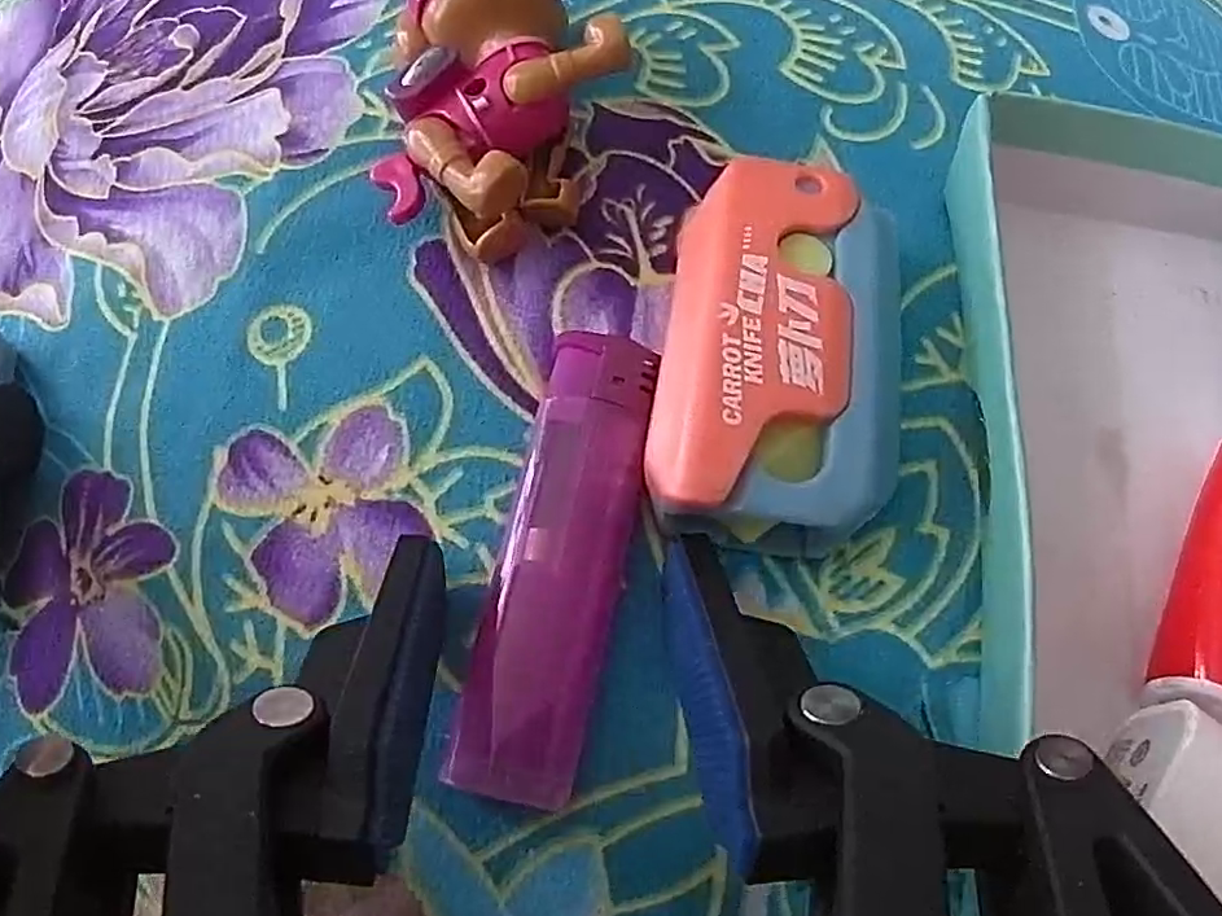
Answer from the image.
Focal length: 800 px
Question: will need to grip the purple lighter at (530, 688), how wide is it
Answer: About 1.9 cm.

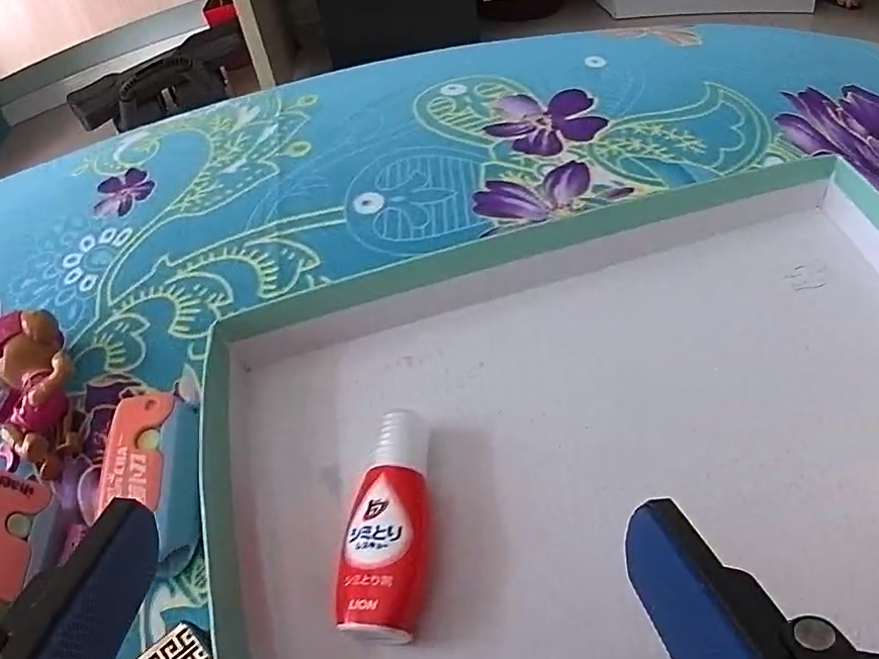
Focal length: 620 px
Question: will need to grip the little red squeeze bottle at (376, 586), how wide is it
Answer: About 2.4 cm.

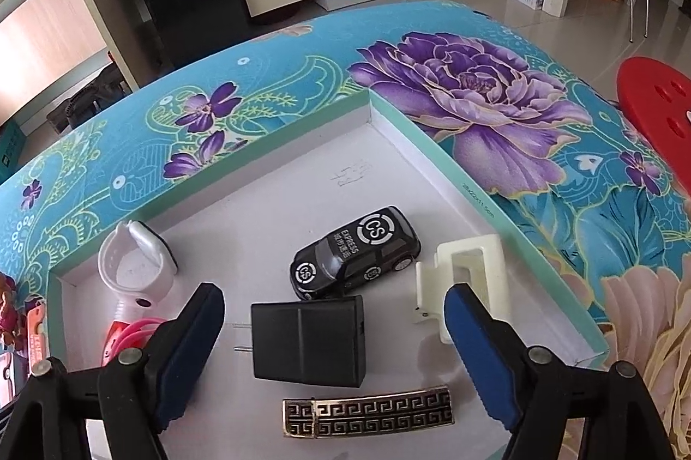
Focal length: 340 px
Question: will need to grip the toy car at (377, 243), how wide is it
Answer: About 3.2 cm.

